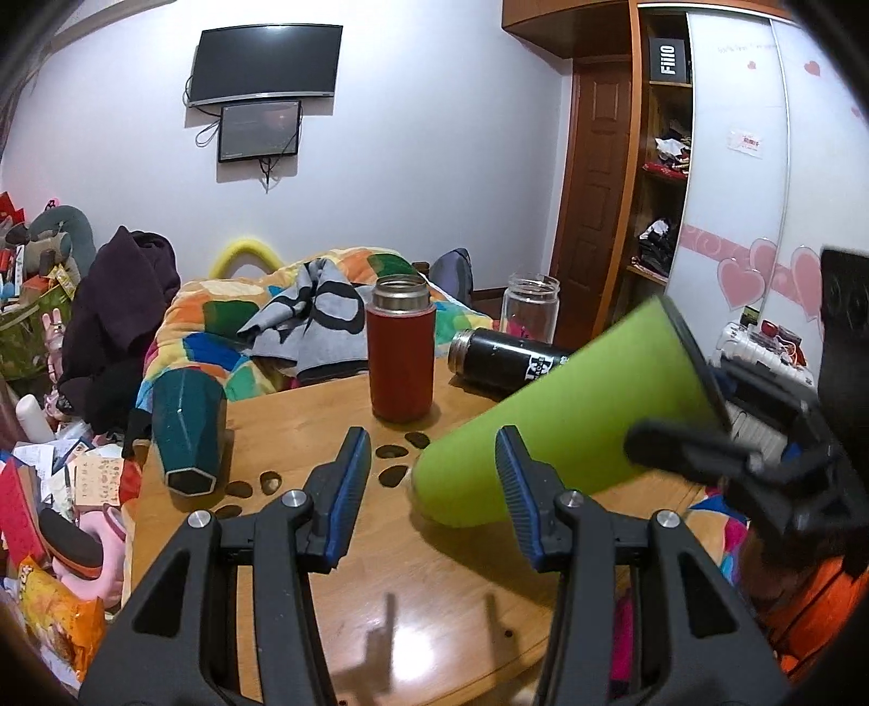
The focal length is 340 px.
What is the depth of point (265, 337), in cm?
52.7
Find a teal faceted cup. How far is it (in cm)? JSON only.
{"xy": [188, 429], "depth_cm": 19.3}
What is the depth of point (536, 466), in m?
0.09
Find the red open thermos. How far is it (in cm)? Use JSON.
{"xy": [401, 353], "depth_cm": 27.8}
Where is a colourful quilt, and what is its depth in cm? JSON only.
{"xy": [226, 319], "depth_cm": 67.7}
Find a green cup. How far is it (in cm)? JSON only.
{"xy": [571, 403], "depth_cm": 11.6}
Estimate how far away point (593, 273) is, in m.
2.22
